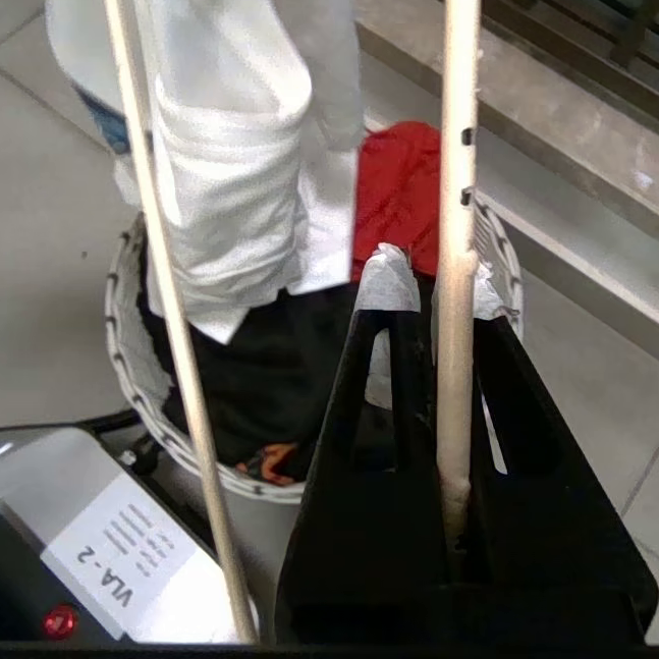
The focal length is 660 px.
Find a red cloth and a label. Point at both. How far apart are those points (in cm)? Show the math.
Red cloth: pixel (399, 151), depth ≈ 59.1 cm
Label: pixel (118, 553), depth ≈ 57.3 cm
Gap in the image plane ≈ 43.1 cm
Depth gap = 59.1 − 57.3 = 1.8 cm
Distance = √(gap in the image plane² + depth gap²) = √(43.1² + 1.8²) = 43.1 cm
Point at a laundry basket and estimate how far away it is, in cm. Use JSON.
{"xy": [146, 382], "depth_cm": 58.0}
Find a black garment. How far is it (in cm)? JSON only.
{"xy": [268, 375], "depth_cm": 58.9}
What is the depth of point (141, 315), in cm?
62.4
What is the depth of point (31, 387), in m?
0.869
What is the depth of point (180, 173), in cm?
33.6
